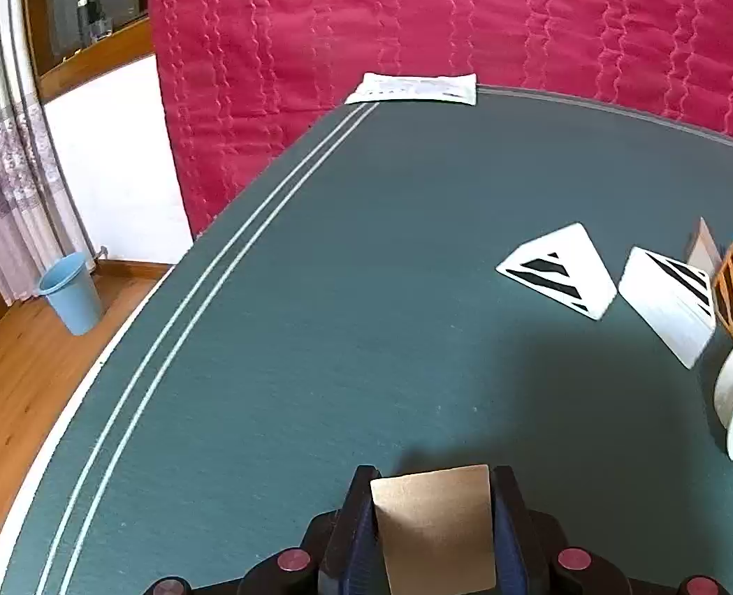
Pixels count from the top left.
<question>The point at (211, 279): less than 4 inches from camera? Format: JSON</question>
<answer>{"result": false}</answer>
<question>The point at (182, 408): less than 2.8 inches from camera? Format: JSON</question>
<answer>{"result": false}</answer>
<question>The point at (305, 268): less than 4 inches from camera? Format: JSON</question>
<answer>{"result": false}</answer>
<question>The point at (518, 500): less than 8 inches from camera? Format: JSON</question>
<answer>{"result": true}</answer>
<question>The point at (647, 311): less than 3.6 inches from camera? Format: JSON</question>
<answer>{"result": false}</answer>
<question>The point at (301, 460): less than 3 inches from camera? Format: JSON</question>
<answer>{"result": false}</answer>
